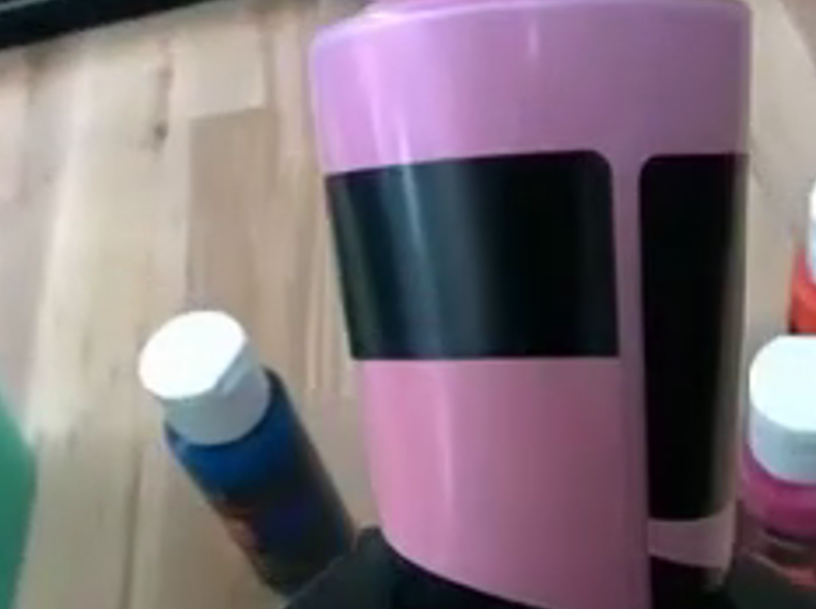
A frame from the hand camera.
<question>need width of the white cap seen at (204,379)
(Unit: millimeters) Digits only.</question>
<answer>23</answer>
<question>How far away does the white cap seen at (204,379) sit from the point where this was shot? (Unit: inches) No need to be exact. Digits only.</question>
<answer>11</answer>
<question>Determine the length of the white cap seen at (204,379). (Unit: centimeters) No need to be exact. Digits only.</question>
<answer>3</answer>
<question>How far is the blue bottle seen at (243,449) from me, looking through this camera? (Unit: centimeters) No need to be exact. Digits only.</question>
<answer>28</answer>
